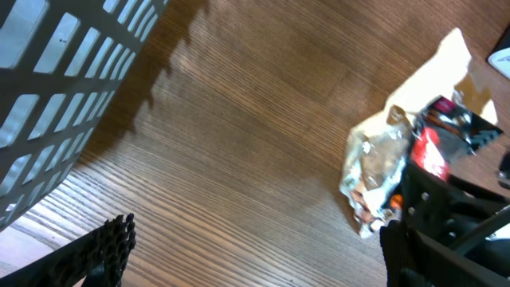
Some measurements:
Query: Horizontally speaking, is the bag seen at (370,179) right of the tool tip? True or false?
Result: True
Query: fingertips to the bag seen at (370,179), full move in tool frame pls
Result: 5.1in right, then 3.5in down, then 6.7in forward
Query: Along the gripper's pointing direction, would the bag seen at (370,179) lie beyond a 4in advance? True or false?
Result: True
